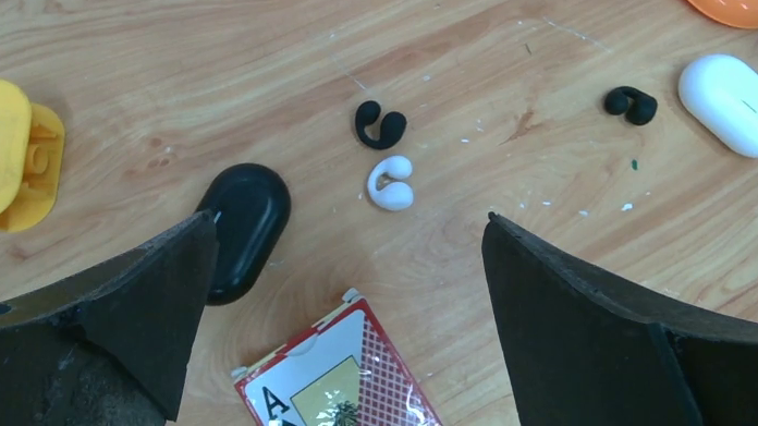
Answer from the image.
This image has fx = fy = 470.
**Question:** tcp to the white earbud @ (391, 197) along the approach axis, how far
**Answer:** 5 centimeters

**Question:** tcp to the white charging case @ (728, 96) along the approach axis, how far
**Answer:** 11 centimeters

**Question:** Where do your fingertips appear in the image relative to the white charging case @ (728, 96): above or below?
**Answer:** below

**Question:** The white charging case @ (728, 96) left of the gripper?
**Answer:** no

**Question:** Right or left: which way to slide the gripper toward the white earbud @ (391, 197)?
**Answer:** right

